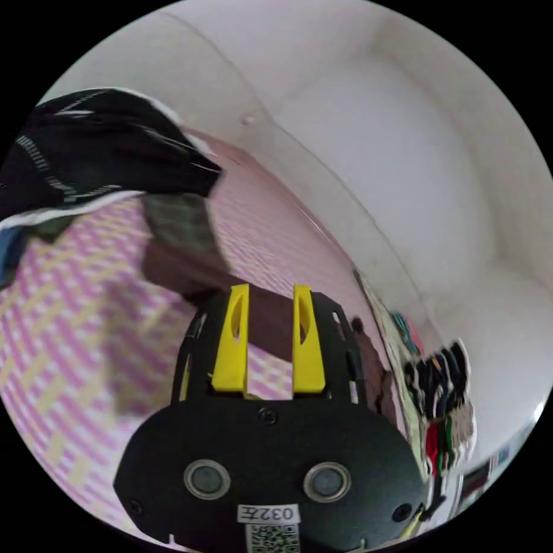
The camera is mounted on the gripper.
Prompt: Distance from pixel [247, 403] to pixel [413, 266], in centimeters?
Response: 216.6

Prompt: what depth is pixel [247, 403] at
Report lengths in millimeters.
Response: 47

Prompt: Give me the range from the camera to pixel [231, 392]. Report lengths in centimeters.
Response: 5.8

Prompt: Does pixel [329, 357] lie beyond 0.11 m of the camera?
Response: No.

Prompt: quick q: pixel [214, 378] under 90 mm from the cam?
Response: Yes.

